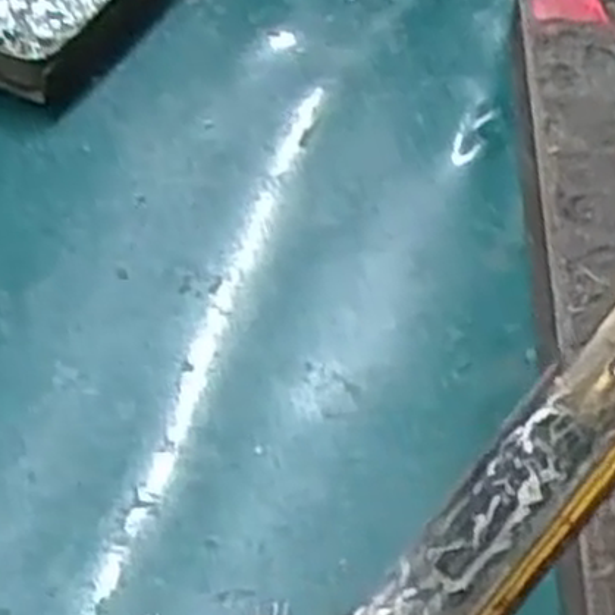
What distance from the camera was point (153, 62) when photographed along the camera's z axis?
29.5 cm

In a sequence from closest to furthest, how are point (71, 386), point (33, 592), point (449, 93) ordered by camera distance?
1. point (33, 592)
2. point (71, 386)
3. point (449, 93)

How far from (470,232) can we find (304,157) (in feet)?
0.152

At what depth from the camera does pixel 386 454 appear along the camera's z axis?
8.69 inches

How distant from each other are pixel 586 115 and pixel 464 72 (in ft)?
0.154

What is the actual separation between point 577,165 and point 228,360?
9.1cm

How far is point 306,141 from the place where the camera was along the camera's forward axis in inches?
11.00

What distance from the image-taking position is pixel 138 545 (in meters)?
0.205

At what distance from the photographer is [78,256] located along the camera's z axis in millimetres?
253

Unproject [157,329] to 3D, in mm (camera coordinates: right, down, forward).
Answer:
(-33, 5, 240)

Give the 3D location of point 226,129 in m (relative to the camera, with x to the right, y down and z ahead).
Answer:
(-0.021, -0.046, 0.281)

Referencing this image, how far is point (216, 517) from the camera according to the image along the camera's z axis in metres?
0.211

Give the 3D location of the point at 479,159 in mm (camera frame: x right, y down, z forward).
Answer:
(44, -38, 279)

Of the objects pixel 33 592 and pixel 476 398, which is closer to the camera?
pixel 33 592

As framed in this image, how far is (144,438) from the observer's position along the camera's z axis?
0.221 m

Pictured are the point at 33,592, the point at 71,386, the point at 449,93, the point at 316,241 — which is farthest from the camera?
the point at 449,93

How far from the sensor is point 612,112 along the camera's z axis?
263 millimetres

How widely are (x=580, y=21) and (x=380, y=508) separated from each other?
0.146m

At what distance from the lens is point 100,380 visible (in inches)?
9.06

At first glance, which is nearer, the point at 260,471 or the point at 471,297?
the point at 260,471

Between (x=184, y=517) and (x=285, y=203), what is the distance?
0.087m

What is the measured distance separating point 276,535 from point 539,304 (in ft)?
0.269

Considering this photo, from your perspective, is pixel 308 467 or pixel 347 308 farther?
pixel 347 308
